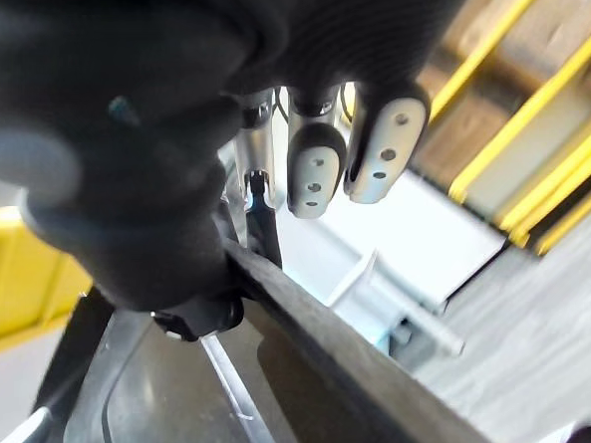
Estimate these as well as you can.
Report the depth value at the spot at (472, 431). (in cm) Looks like 7.9 cm.
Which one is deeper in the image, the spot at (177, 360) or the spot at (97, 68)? I think the spot at (177, 360).
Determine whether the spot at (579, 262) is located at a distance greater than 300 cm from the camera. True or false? false
